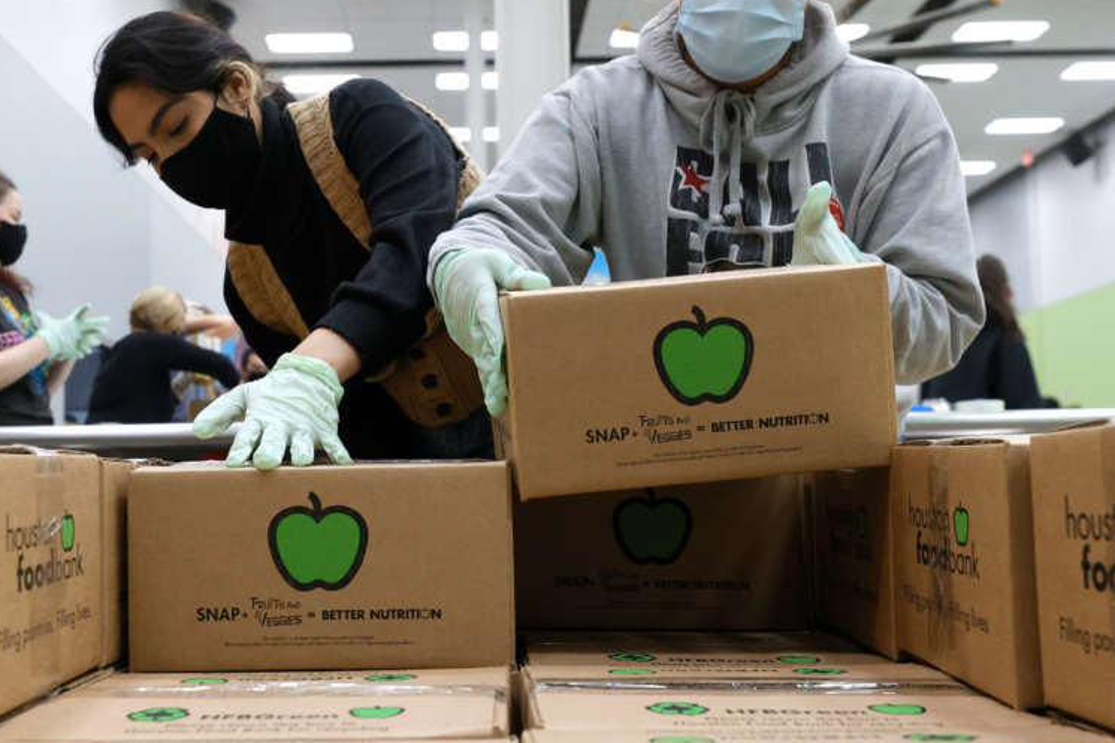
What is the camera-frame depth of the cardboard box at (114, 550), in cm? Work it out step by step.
Opposite edges: (116, 460), (107, 667)
Real size across the view ~ 19.1 cm
Size in the image = sqrt((116 - 107)**2 + (667 - 460)**2) = 207 px
Focal length ~ 1240 px
Depth = focal length * real size / size in the image = 1240 * 19.1 / 207 = 114.4 cm
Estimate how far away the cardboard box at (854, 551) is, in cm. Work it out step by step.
Opposite edges: (860, 468), (870, 650)
Real size across the view ~ 17.2 cm
Size in the image = sqrt((870 - 860)**2 + (650 - 468)**2) = 182 px
Depth = focal length * real size / size in the image = 1240 * 17.2 / 182 = 117.2 cm
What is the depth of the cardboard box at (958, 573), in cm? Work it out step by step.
Opposite edges: (992, 437), (1009, 706)
Real size across the view ~ 20.2 cm
Size in the image = sqrt((1009 - 992)**2 + (706 - 437)**2) = 270 px
Depth = focal length * real size / size in the image = 1240 * 20.2 / 270 = 92.8 cm
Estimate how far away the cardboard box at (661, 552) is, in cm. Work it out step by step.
Opposite edges: (513, 562), (806, 554)
Real size across the view ~ 29.7 cm
Size in the image = sqrt((806 - 513)**2 + (562 - 554)**2) = 293 px
Depth = focal length * real size / size in the image = 1240 * 29.7 / 293 = 125.7 cm
